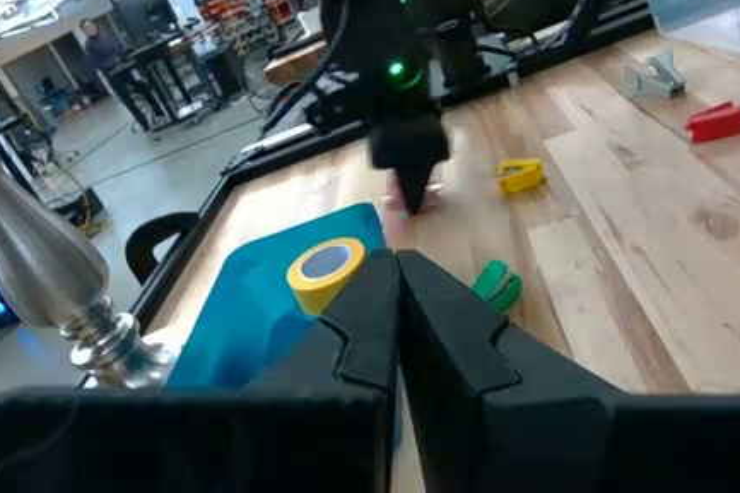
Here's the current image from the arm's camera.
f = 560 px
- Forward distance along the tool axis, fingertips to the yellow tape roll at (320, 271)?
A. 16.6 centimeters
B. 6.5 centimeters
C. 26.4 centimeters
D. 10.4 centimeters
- C.
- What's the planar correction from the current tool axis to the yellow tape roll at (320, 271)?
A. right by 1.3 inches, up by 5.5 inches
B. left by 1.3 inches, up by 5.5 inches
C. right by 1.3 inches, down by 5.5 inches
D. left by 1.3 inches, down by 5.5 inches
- D.
